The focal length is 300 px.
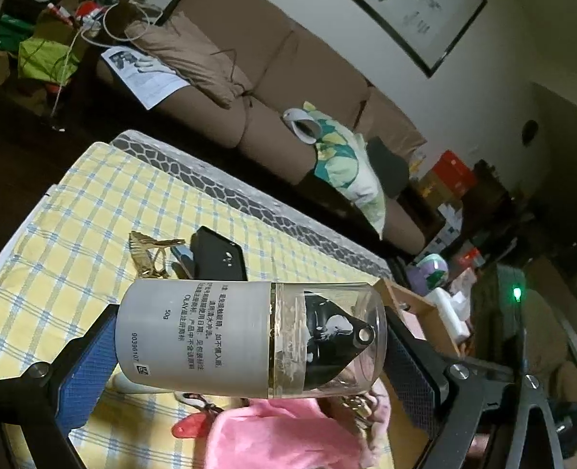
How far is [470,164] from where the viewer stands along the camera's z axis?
2412mm

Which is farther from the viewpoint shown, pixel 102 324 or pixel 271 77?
pixel 271 77

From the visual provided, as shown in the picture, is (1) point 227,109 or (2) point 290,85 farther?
(2) point 290,85

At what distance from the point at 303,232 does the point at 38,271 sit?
1.748ft

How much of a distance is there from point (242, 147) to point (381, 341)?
1048 millimetres

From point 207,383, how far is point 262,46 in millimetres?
1608

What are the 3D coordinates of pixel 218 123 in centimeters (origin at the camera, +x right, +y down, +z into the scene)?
(-23.8, -39.0, 97.3)

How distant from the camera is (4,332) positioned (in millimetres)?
152

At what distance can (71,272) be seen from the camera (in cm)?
24.0

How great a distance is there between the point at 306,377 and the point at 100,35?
1.20 metres

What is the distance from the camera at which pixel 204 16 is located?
115.4 centimetres

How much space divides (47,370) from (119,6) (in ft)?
3.93

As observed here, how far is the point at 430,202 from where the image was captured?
79.86 inches

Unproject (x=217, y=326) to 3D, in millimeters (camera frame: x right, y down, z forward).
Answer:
(-22, 29, 90)

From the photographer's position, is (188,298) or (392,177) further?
(392,177)

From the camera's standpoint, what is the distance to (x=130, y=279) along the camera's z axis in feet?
0.96

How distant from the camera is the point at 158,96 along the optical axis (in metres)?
0.84

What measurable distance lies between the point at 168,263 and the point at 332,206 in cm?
99.2

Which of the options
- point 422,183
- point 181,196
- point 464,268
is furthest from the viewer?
point 422,183

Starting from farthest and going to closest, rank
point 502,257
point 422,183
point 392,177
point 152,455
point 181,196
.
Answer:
point 502,257, point 422,183, point 392,177, point 181,196, point 152,455

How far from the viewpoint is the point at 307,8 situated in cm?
140.9

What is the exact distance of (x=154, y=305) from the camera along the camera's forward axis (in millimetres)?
93

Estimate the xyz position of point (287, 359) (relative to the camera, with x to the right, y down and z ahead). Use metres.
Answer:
(0.001, 0.039, 0.089)
